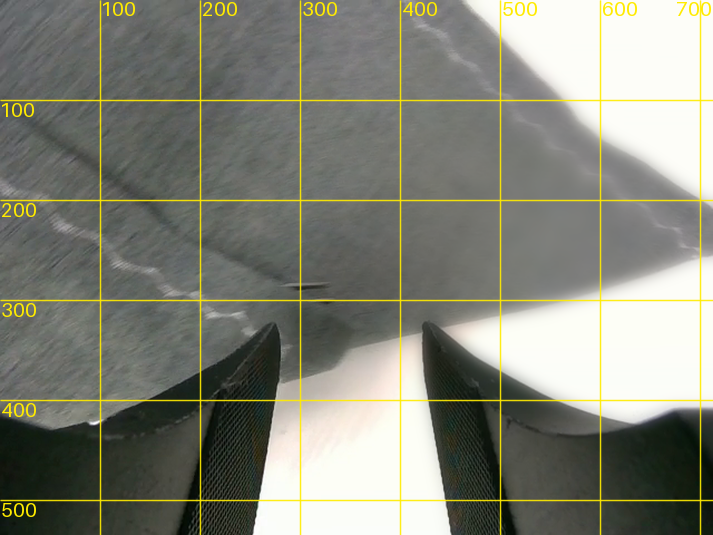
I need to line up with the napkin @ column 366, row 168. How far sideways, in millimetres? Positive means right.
8

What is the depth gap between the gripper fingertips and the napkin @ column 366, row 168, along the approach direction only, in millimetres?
83

